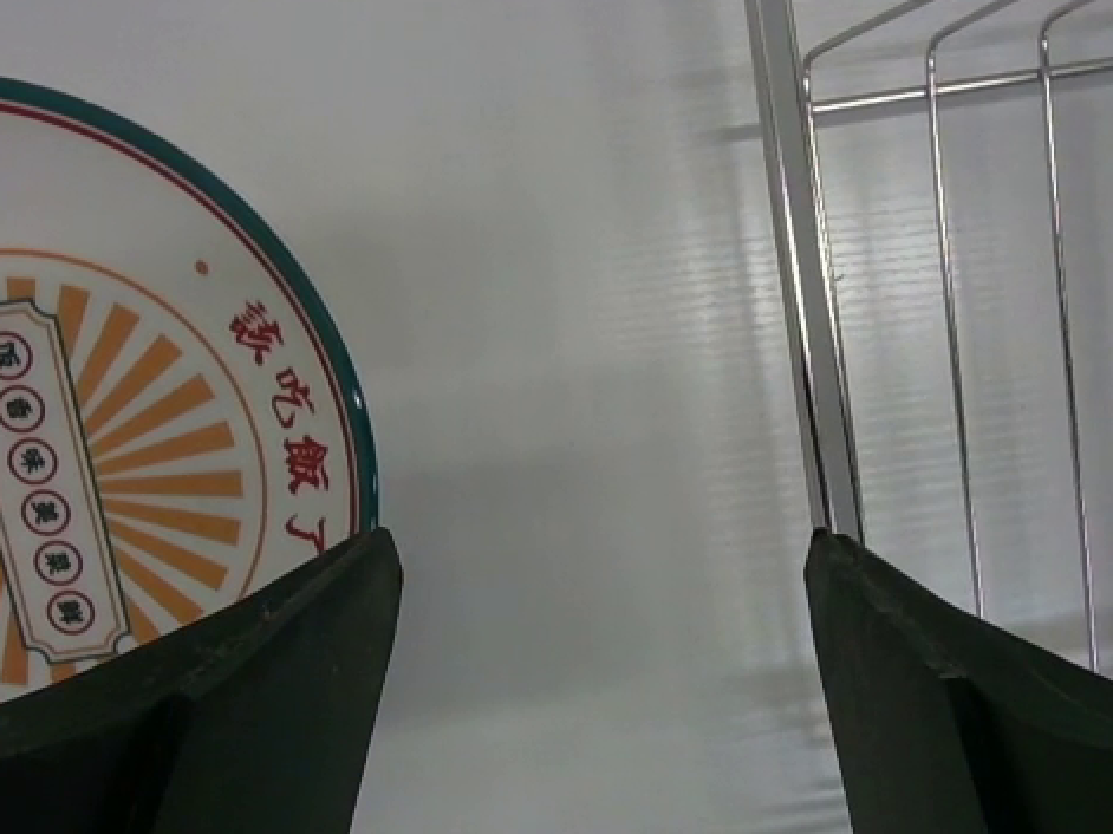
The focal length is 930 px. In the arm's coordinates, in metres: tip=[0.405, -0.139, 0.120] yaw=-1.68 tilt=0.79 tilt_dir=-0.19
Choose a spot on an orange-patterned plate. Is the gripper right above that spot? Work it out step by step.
Orange-patterned plate: at (124, 435)
Where the gripper would land: (582, 474)
Gap right in the picture ~ -0.120 m
Gap up in the picture ~ 0.013 m
Picture right, in the arm's axes = (cos(yaw), sin(yaw)) = (cos(-1.68), sin(-1.68)) = (-0.109, -0.994)
Picture up, in the arm's axes = (-sin(yaw), cos(yaw)) = (0.994, -0.109)
Move = gap right * picture right + gap up * picture up = -0.120 * (-0.109, -0.994) + 0.013 * (0.994, -0.109) = (0.026, 0.118) m
Target = tip + move = (0.405, -0.139) + (0.026, 0.118) = (0.431, -0.021) m
Distance to move = sqrt(0.026**2 + 0.118**2) = 0.121 m
Lined up (within 0.02 m)? 0.121 >= 0.02, so no
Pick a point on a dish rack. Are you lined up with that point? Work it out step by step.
Dish rack: at (1095, 272)
Where the gripper would land: (582, 474)
Gap right in the picture ~ 0.144 m
Gap up in the picture ~ 0.055 m
Picture right, in the arm's axes = (cos(yaw), sin(yaw)) = (cos(-1.68), sin(-1.68)) = (-0.109, -0.994)
Picture up, in the arm's axes = (-sin(yaw), cos(yaw)) = (0.994, -0.109)
Move = gap right * picture right + gap up * picture up = 0.144 * (-0.109, -0.994) + 0.055 * (0.994, -0.109) = (0.039, -0.149) m
Target = tip + move = (0.405, -0.139) + (0.039, -0.149) = (0.444, -0.288) m
Distance to move = sqrt(0.039**2 + (-0.149)**2) = 0.154 m
Lined up (within 0.02 m)? 0.154 >= 0.02, so no
